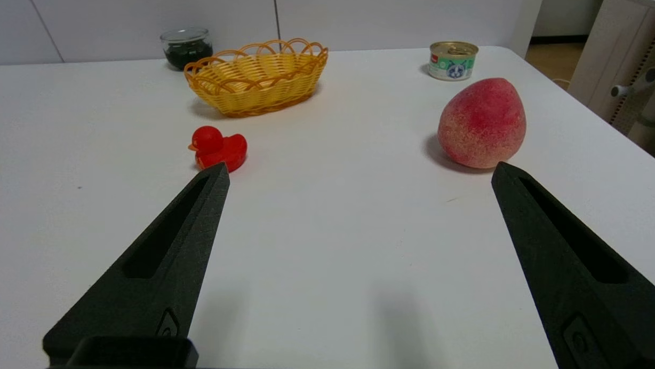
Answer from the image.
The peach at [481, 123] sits 28.0 centimetres from the camera.
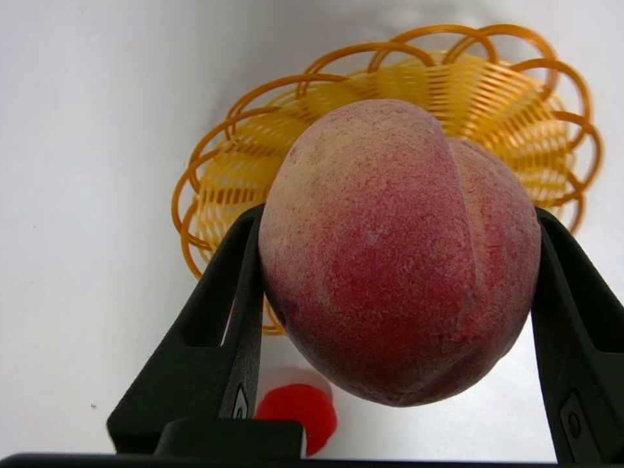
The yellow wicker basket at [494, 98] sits 17.5 centimetres from the camera.
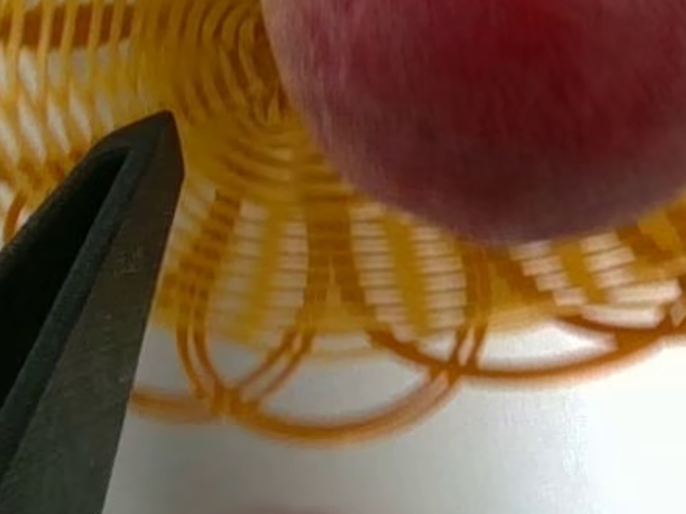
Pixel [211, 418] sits 23.6 centimetres from the camera.
